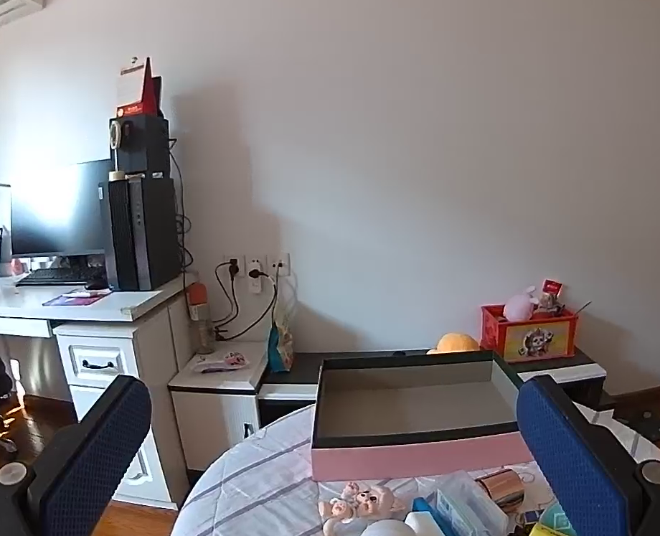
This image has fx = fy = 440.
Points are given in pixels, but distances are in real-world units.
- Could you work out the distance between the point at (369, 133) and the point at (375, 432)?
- 1.2 meters
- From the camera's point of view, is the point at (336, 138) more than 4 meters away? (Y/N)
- N
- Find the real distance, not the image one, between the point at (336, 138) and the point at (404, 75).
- 0.4 meters
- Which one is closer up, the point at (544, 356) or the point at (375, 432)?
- the point at (375, 432)
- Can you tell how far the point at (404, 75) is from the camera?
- 1.5 meters
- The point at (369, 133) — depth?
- 1.6 meters
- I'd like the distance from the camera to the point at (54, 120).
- 1.6 meters
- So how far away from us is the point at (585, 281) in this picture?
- 1.6 meters
